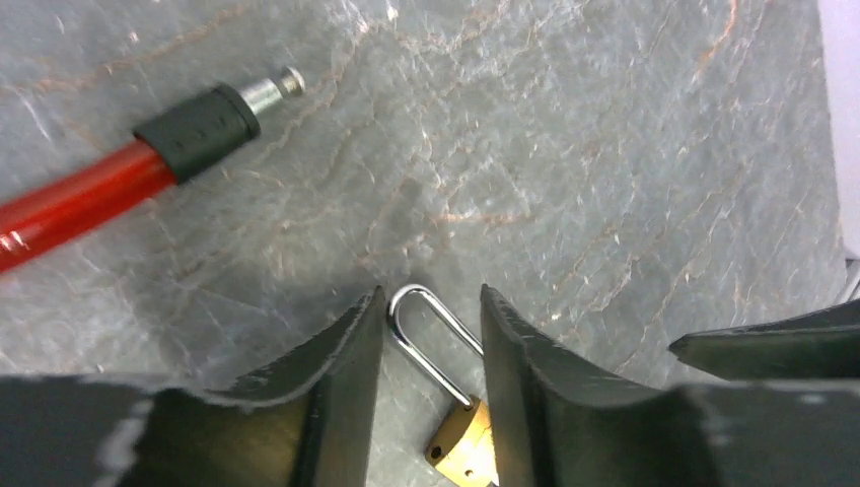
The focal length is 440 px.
1. left/right distance from the fingertips to the padlock near (460, 454)
(Unit: millimetres) Roughly is fine. Tell me briefly.
11 mm right, roughly.
